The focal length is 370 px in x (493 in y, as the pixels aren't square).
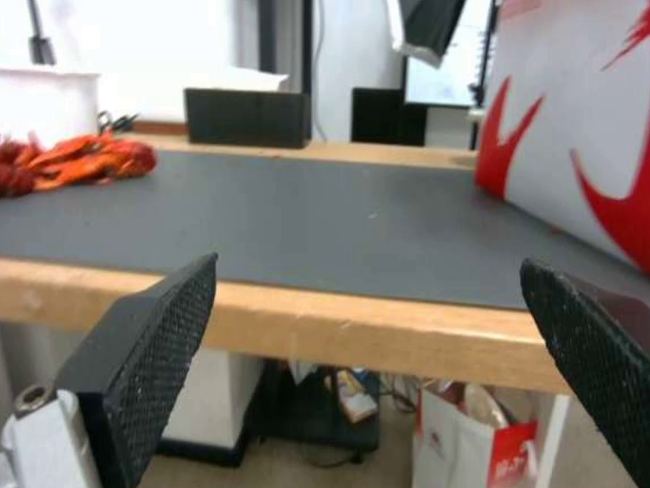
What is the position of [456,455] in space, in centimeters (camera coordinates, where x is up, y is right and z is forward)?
(-39.2, 32.2, 88.5)

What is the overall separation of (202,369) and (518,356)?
3.299 feet

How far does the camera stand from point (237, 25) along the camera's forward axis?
36.99 inches

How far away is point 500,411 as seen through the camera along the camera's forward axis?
0.99 metres

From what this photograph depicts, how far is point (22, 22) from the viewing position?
0.89 metres

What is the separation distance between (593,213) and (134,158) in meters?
0.46

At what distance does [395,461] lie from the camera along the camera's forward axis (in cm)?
113.0

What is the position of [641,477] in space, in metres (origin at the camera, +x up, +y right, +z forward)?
(-0.036, 0.065, 0.072)

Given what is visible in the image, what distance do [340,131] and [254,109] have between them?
2178 millimetres

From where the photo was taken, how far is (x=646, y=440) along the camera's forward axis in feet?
0.23

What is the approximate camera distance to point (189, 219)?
0.31m

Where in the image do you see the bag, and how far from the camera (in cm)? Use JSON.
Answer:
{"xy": [599, 142], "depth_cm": 25.4}

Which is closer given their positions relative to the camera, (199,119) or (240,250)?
(240,250)

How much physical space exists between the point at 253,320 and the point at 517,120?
29.4 centimetres

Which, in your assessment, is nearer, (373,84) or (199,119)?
(199,119)

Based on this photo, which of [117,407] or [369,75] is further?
[369,75]

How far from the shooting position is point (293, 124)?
2.263ft

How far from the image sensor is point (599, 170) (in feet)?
0.84
